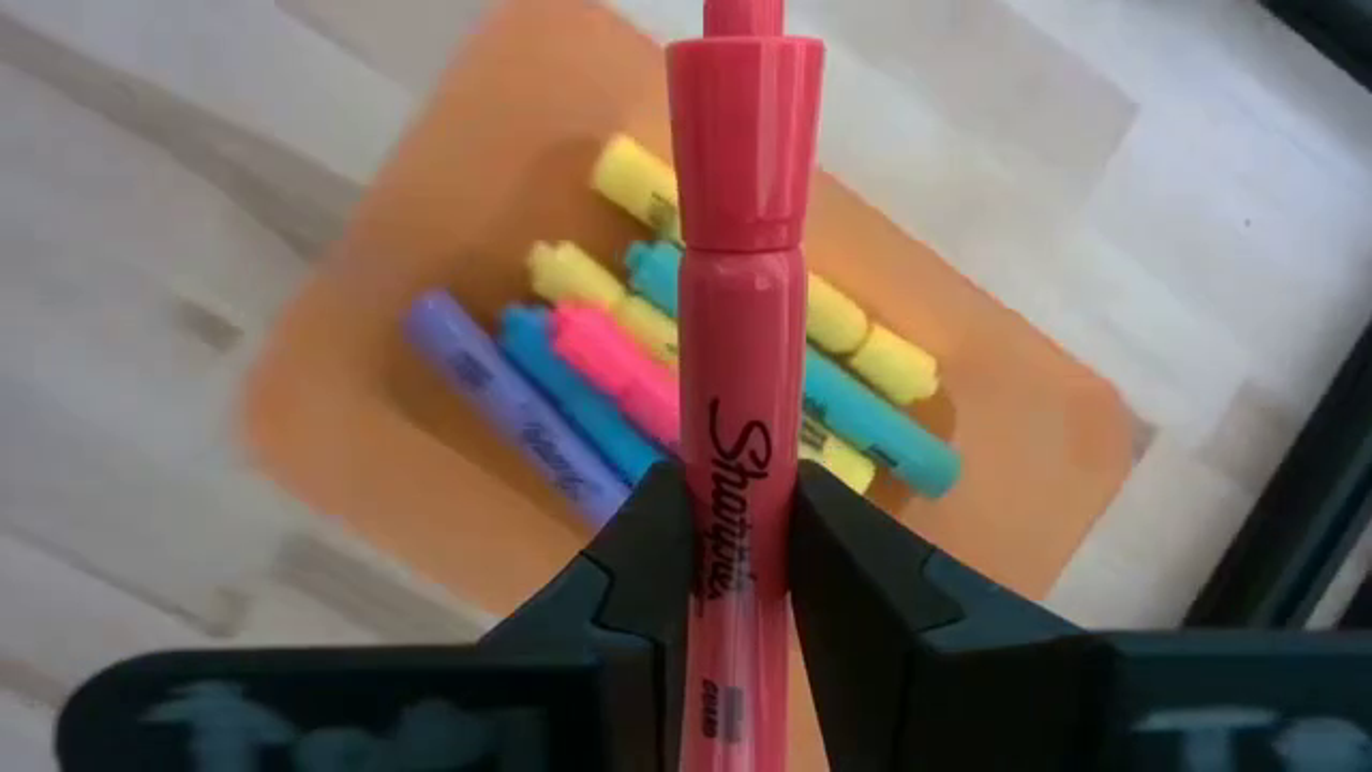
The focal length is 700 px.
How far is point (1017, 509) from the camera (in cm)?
24.0
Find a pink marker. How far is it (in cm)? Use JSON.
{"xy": [736, 279], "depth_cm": 9.1}
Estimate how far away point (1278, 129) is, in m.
0.237
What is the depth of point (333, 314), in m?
0.214
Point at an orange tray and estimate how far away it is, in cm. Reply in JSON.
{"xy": [367, 322], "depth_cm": 21.5}
